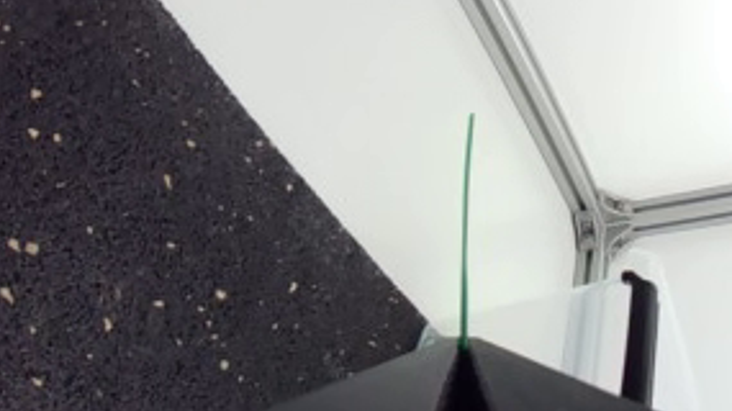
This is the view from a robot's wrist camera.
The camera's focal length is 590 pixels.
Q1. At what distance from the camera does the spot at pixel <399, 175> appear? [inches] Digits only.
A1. 18.2

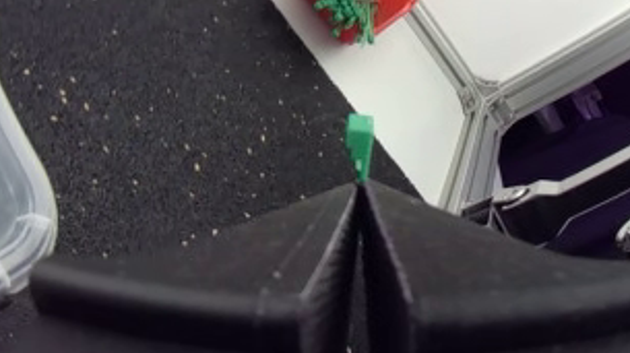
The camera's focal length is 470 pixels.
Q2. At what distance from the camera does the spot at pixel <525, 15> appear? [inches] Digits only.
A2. 31.0

